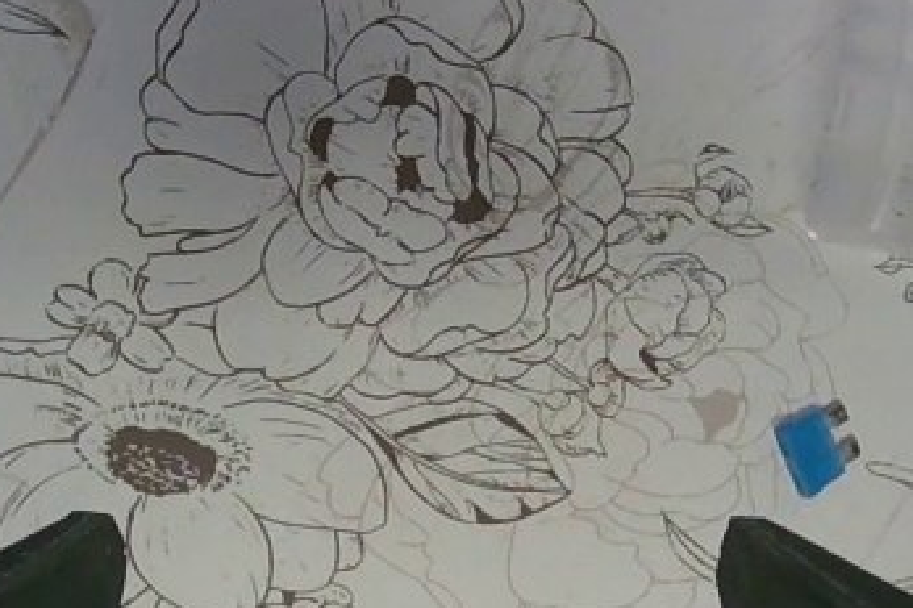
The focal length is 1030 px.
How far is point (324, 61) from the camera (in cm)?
21.3
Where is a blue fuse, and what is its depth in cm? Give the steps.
Location: (806, 435)
Edge pixels: (805, 408), (831, 479)
Size in the image = √((831 − 805)² + (479 − 408)²) = 76 px
Physical size ≈ 1.9 cm
Depth = focal length × physical size / size in the image = 1030 × 1.9 / 76 = 25.8 cm
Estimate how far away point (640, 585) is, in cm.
25.2
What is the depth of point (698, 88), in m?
0.231
